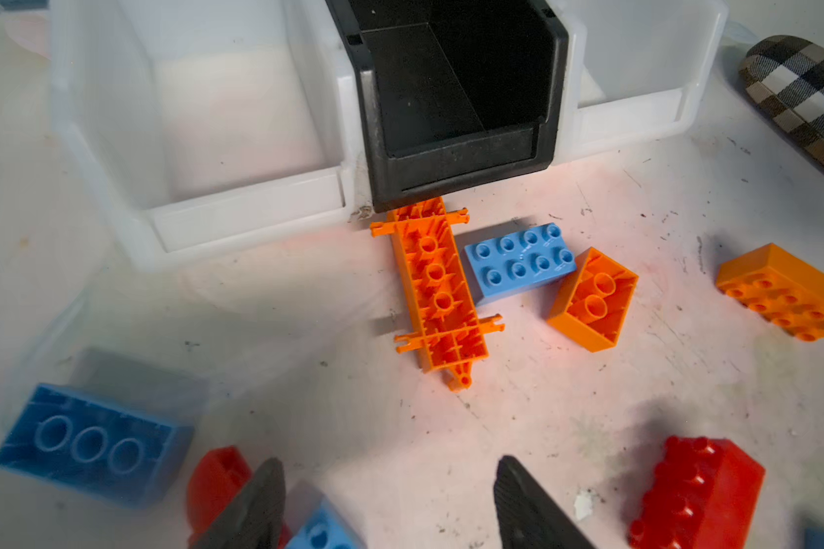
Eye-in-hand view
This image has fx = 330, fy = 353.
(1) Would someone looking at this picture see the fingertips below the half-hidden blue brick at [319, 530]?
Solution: no
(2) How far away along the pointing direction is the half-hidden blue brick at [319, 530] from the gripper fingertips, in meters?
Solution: 0.017 m
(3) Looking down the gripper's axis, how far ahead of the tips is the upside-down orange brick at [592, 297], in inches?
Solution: 4.0 in
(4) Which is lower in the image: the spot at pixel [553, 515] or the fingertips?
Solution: the spot at pixel [553, 515]
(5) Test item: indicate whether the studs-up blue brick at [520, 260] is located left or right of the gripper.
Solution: right
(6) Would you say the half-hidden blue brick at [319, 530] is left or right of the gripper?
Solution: left
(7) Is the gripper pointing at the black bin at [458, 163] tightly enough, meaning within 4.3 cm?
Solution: no
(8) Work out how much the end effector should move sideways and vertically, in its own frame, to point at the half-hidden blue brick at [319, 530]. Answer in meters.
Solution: 0.029 m left, then 0.065 m down
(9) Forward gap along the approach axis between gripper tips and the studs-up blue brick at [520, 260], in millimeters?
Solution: 117 mm
